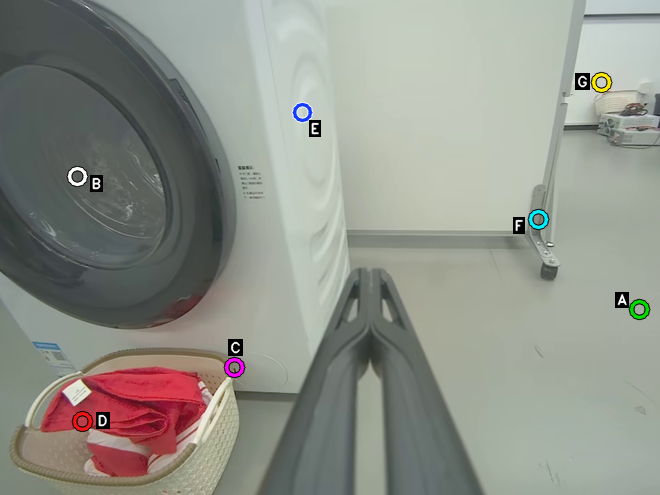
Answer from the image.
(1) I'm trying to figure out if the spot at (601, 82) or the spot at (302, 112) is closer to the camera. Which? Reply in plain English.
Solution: Between the spot at (601, 82) and the spot at (302, 112), the lens is nearest to the spot at (302, 112).
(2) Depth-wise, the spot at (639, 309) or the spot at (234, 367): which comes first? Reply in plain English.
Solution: Checking the spot at (639, 309) against the spot at (234, 367), the one with less depth is the spot at (234, 367).
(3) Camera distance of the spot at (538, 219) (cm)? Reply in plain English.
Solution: From the viewpoint of this photo, the spot at (538, 219) is 98.7 cm away.
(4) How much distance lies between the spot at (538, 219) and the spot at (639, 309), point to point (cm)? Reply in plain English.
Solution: The distance of the spot at (538, 219) from the spot at (639, 309) is about 35.7 cm.
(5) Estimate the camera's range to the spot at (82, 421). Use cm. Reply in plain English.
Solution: The distance from the camera to the spot at (82, 421) comes out to 45.2 cm.
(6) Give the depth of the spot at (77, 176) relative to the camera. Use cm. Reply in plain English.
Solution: Along the camera's viewing axis, the spot at (77, 176) is 56.1 cm out.
